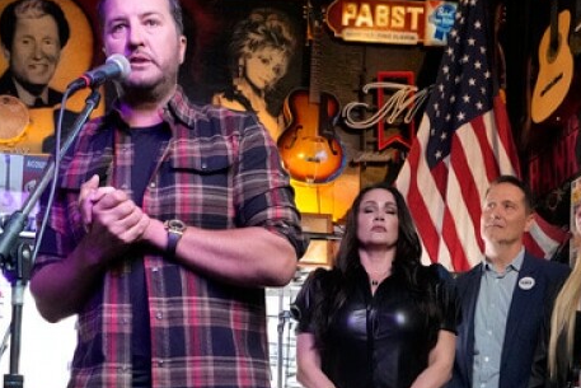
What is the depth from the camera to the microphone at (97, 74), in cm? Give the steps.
Edges: (64, 91), (129, 68)
Actual size parallel to the image plane ~ 13.7 cm
Apparent size = sqrt((129 - 64)**2 + (91 - 68)**2) = 69 px
Focal length ~ 930 px
Depth = focal length * actual size / apparent size = 930 * 13.7 / 69 = 184.7 cm
